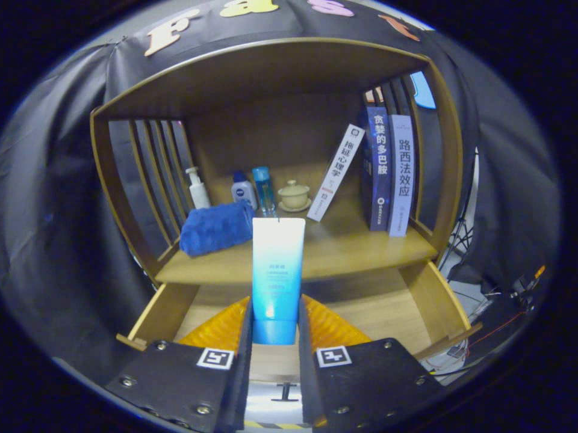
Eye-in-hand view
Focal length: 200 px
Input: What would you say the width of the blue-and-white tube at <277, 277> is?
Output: The blue-and-white tube at <277, 277>: about 3.4 cm.
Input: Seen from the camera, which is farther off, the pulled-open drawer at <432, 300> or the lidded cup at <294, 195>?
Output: The lidded cup is the farther one.
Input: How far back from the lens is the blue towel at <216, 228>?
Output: Somewhere near 38.0 cm.
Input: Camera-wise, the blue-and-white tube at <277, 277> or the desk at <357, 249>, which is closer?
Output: The blue-and-white tube is nearer the lens.
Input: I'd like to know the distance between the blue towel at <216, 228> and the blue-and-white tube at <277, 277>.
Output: It comes to 28.1 cm.
